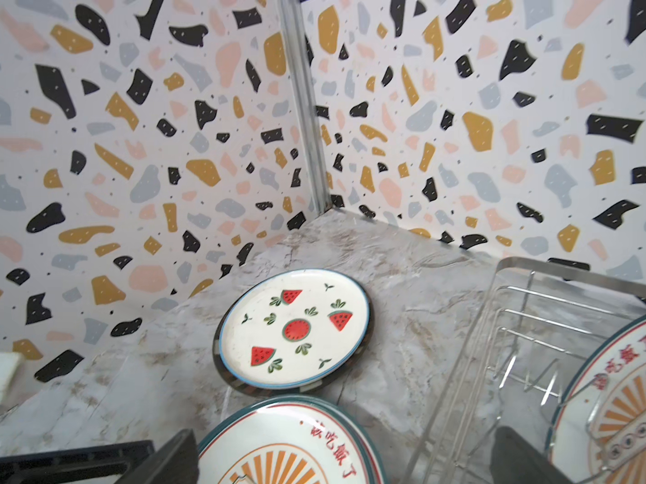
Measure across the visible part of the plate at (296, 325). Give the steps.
Real size ≈ 21.1 cm
Opposite edges: (215, 338), (371, 322)
Size in pixels = √((371 − 215)² + (338 − 322)²) = 157 px
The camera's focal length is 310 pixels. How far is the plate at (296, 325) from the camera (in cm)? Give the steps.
Distance = focal length × real size ÷ size in pixels = 310 × 21.1 ÷ 157 = 41.7 cm
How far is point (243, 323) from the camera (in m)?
0.45
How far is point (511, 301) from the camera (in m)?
0.44
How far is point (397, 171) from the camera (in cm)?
60.4
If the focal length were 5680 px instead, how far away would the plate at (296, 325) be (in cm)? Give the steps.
Distance = focal length × real size ÷ size in pixels = 5680 × 21.1 ÷ 157 = 763.4 cm
